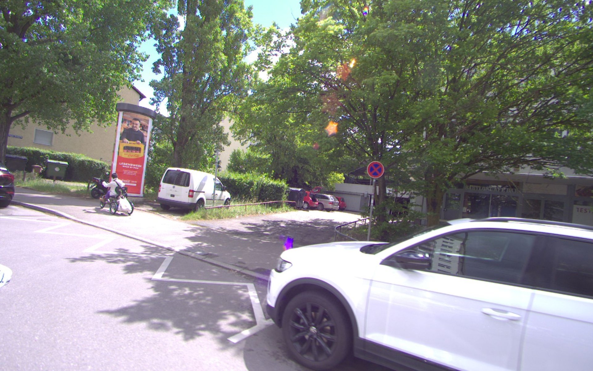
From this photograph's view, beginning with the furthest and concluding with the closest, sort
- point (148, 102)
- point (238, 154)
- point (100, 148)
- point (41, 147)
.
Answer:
point (238, 154) > point (100, 148) > point (41, 147) > point (148, 102)

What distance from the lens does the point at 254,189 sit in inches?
709

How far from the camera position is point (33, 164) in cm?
2361

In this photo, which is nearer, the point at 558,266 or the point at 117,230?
the point at 558,266

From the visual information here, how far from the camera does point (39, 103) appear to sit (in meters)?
20.1

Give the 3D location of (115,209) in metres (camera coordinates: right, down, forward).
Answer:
(-5.98, 0.49, 9.99)

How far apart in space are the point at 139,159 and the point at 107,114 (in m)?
9.30

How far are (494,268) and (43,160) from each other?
30.2m

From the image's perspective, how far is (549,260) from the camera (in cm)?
212

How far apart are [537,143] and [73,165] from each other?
29291 mm

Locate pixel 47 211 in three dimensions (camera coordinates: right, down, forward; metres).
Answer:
(-7.54, 0.51, 9.18)

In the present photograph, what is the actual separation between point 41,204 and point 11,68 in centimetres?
1042

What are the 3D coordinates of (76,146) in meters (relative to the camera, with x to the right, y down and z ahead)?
(-22.02, -4.49, 30.25)

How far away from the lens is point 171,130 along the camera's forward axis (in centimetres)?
1744

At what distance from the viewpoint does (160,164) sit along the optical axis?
18.1m

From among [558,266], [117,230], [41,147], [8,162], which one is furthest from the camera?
[41,147]

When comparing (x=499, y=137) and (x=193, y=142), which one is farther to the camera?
(x=193, y=142)

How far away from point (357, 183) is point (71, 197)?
33678 mm

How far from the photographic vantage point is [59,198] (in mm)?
12713

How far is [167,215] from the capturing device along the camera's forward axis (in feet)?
38.1

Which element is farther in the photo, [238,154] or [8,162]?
[238,154]

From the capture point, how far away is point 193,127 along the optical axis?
1677 centimetres

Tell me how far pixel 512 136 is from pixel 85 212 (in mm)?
12574
